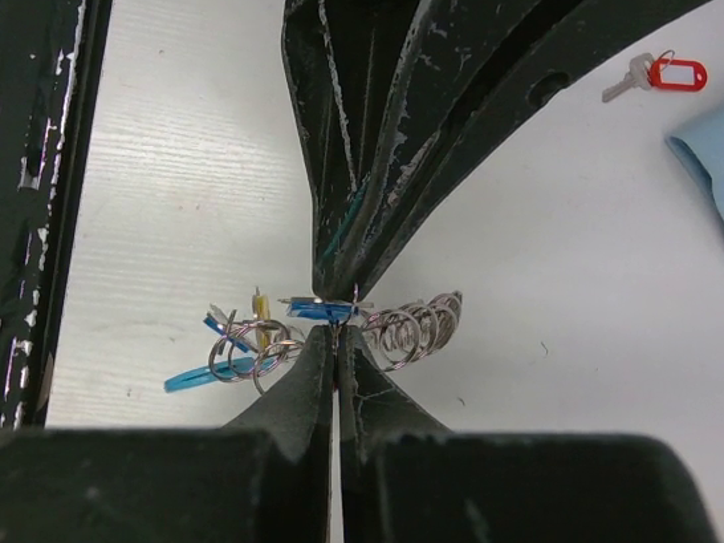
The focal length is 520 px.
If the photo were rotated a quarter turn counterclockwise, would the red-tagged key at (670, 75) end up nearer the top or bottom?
top
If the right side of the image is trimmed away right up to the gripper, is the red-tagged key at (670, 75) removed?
yes
